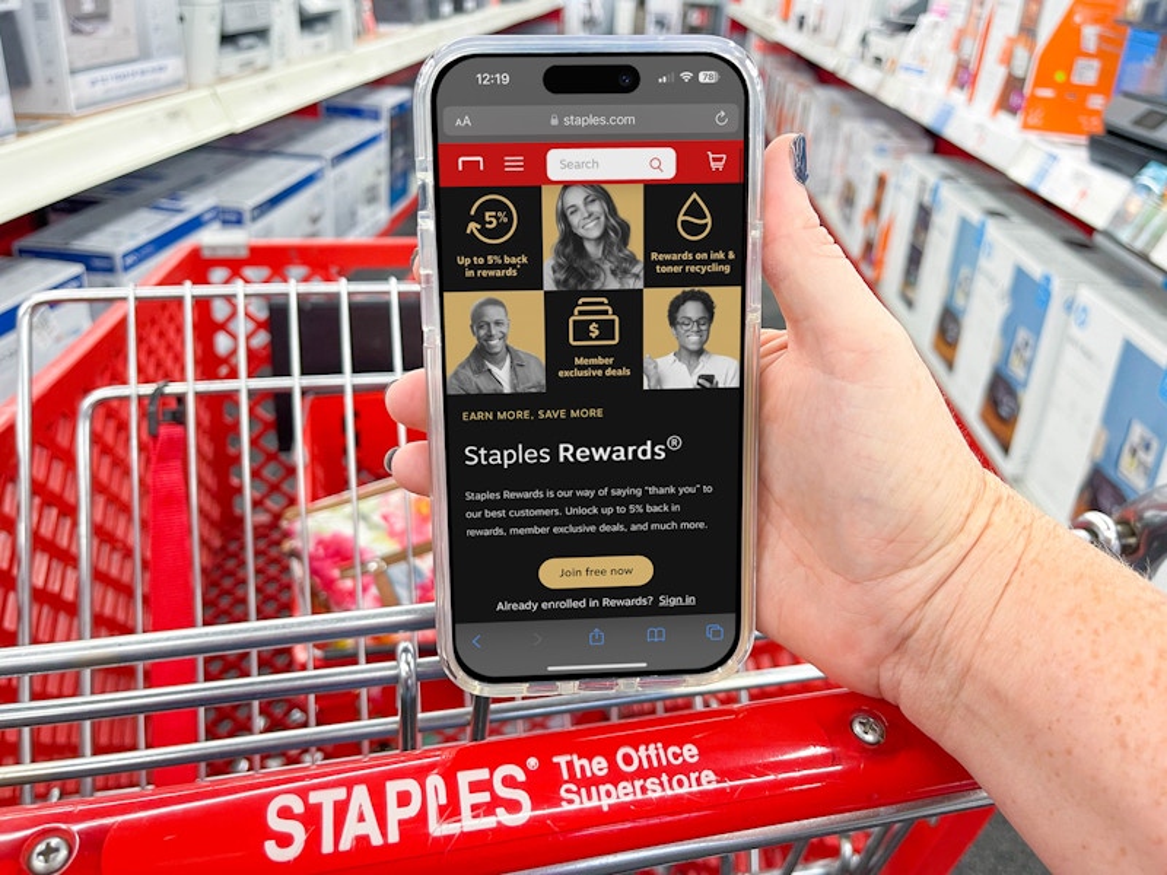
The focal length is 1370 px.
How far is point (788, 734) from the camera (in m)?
0.31
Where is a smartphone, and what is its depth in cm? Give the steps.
Pixel: (590, 358)
Edges: (590, 37), (595, 684)
Size in the image = sqrt((595 - 590)**2 + (684 - 37)**2) = 647 px
Actual size ~ 15.6 cm
Distance from the camera = focal length * actual size / size in the image = 1370 * 15.6 / 647 = 33.0 cm
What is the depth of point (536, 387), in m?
0.33
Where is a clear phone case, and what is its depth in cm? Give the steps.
Pixel: (438, 350)
Edges: (584, 41), (590, 689)
Size in the image = sqrt((590 - 584)**2 + (689 - 41)**2) = 648 px
Actual size ~ 15.4 cm
Distance from the camera = focal length * actual size / size in the image = 1370 * 15.4 / 648 = 32.6 cm
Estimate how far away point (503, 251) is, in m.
0.33
